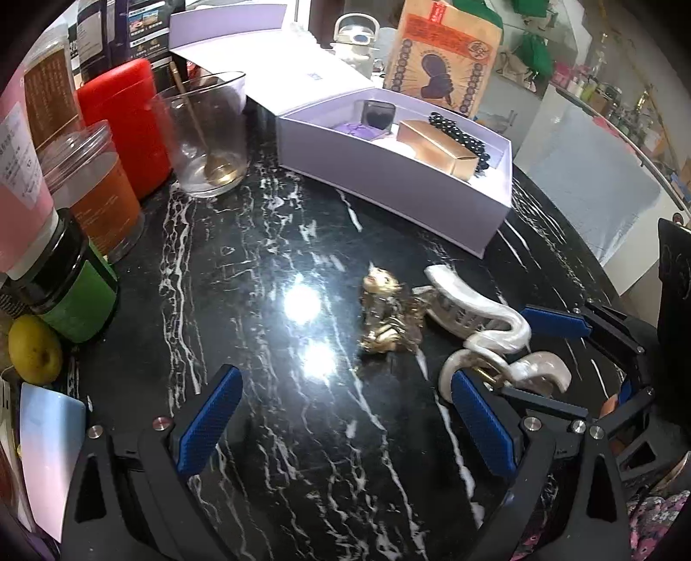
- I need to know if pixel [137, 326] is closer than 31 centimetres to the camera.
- yes
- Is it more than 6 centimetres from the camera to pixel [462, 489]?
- yes
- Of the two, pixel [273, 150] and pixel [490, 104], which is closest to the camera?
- pixel [273, 150]
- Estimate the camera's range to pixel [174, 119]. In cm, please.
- 13.8 centimetres
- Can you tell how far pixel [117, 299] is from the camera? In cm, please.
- 15.1 centimetres
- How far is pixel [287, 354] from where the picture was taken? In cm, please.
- 15.1 centimetres
